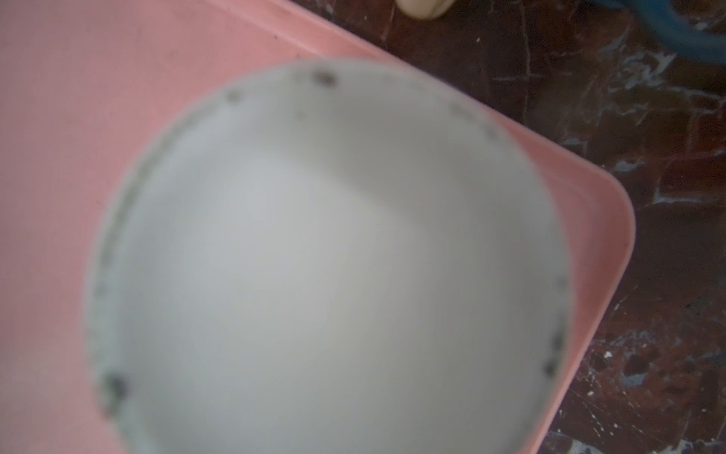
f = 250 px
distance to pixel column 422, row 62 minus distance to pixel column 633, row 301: -26 millimeters
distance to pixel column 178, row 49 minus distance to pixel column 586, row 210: -25 millimeters
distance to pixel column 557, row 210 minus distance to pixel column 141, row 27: 26 millimeters
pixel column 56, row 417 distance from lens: 128 millimeters
